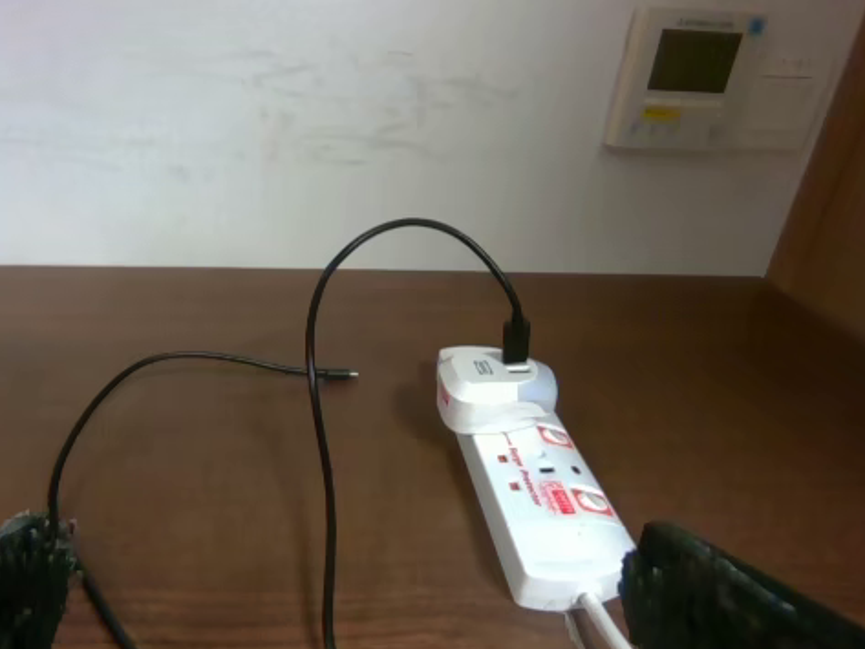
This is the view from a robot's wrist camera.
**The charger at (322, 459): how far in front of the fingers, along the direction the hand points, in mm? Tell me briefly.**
About 211 millimetres along the axis.

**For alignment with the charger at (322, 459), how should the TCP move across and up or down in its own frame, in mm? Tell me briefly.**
Go 19 millimetres left and 142 millimetres down.

